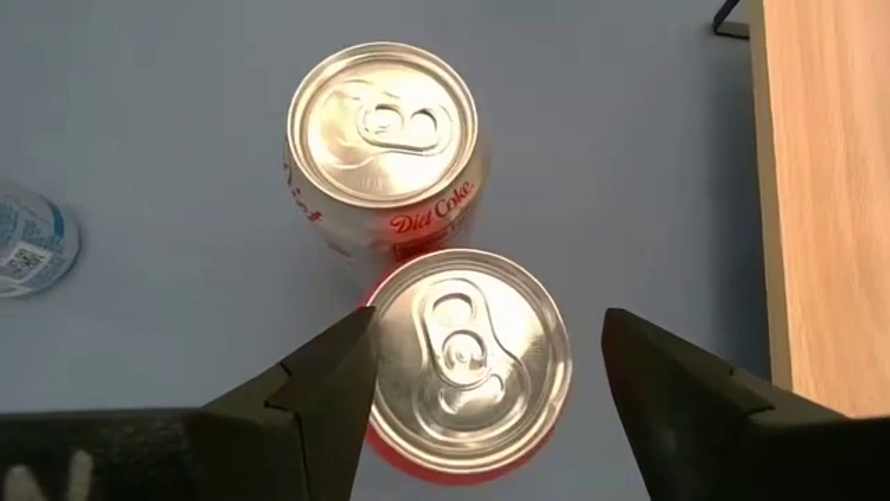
1. How far must the arm move sideways so the gripper is aligned with the blue-and-silver can? Tell me briefly.
Best guess: 20.4 centimetres to the left.
2. 30 centimetres forward along the gripper axis — would that still leave it short of the blue-and-silver can? (Y/N)
N.
